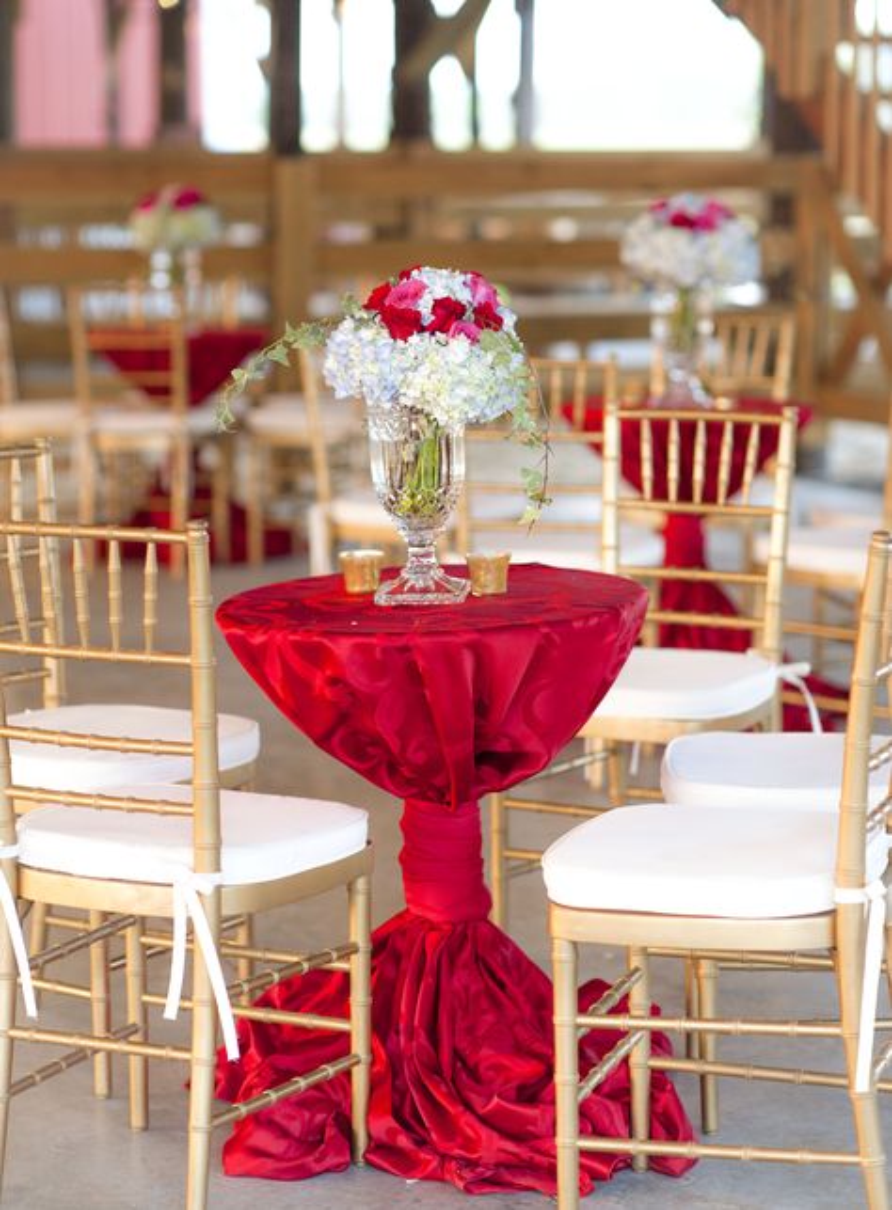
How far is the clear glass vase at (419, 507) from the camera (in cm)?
476.8
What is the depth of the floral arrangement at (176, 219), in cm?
1216.7
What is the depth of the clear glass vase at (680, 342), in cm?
867.3
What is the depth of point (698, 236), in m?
8.750
